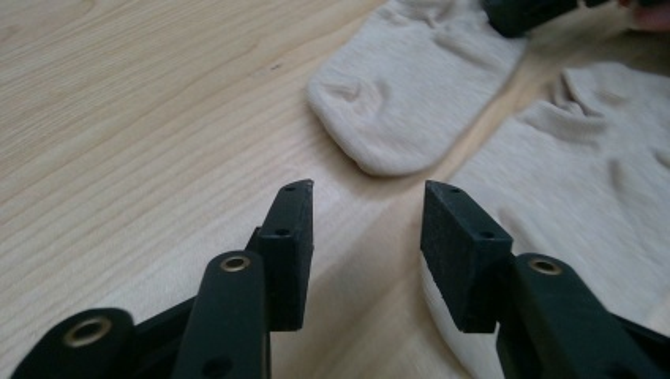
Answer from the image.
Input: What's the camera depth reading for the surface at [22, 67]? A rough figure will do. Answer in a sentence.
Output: The distance from the camera to the surface at [22, 67] is 7 inches.
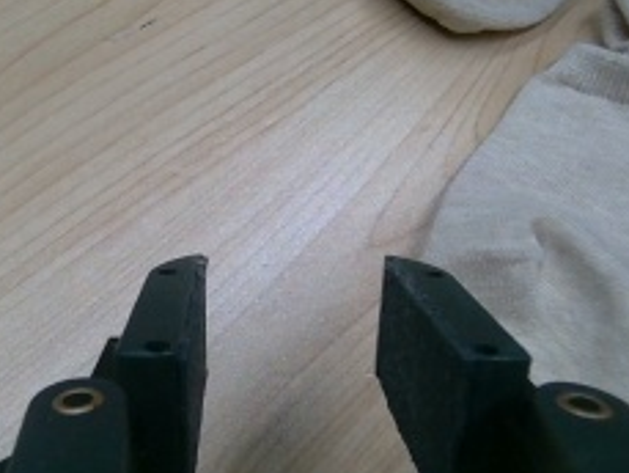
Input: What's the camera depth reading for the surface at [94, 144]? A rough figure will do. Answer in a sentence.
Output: The distance from the camera to the surface at [94, 144] is 7 inches.
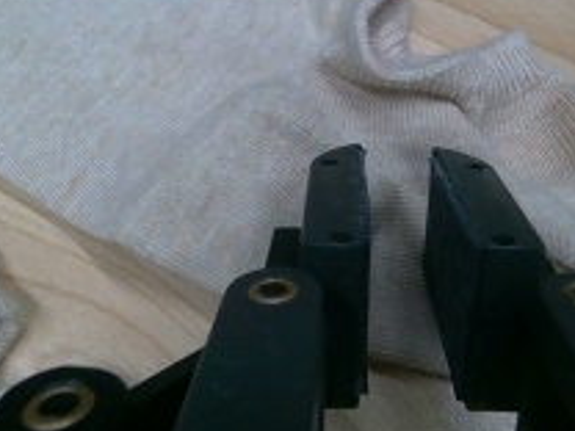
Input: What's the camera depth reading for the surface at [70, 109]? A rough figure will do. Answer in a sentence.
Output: The distance from the camera to the surface at [70, 109] is 4 inches.
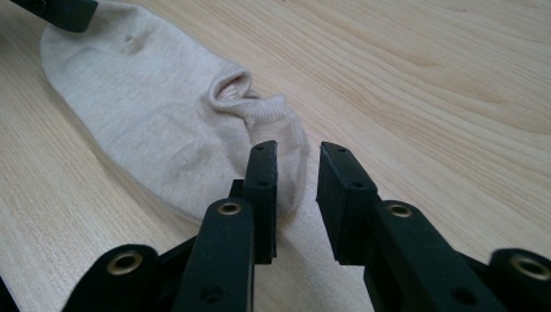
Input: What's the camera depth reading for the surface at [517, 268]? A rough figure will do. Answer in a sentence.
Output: The distance from the camera to the surface at [517, 268] is 2 inches.
